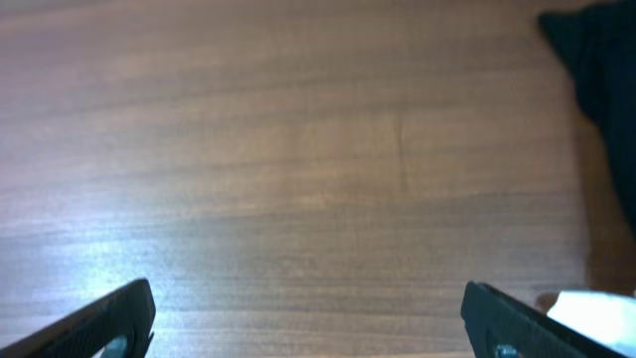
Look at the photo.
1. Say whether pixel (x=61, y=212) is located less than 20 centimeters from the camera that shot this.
no
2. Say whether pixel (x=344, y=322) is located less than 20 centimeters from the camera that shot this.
no
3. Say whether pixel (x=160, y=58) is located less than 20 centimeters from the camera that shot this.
no
